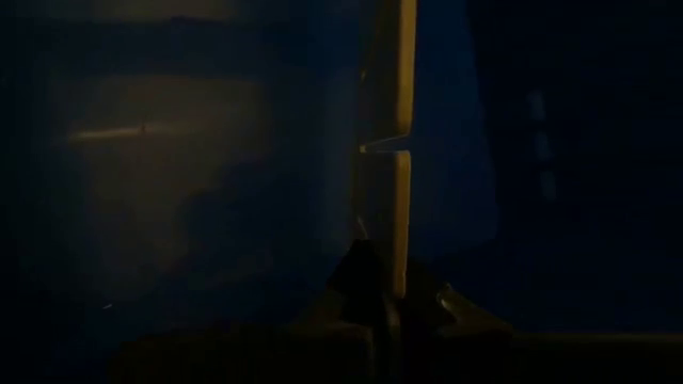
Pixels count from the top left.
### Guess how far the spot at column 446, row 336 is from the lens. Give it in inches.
2 inches.

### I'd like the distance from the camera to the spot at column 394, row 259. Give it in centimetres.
8 centimetres.

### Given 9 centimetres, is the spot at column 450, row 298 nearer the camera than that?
Yes.

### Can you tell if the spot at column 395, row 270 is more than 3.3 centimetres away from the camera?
Yes.

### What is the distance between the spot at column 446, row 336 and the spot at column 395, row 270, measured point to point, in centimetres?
3 centimetres.

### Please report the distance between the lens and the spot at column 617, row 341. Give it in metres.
0.03 metres.

